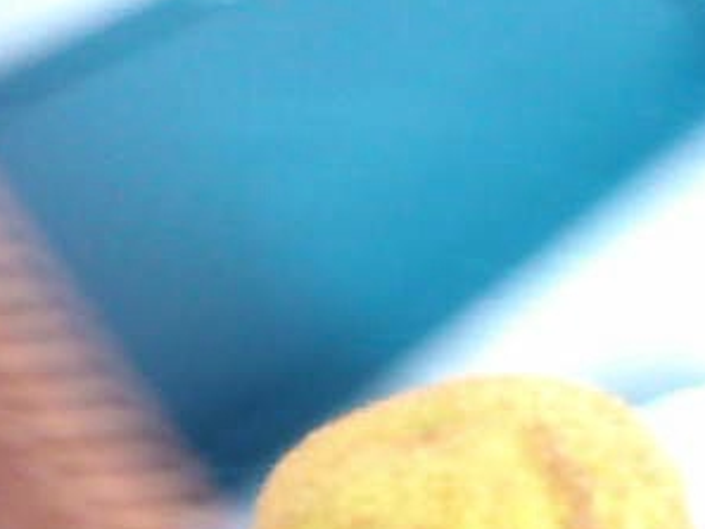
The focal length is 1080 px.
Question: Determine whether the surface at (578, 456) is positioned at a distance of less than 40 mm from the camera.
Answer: no

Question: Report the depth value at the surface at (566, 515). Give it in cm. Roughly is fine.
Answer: ~10 cm

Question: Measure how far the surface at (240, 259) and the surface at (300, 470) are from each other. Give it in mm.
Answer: ~232 mm

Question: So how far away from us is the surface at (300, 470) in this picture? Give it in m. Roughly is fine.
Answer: ~0.11 m

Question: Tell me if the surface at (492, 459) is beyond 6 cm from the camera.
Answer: yes

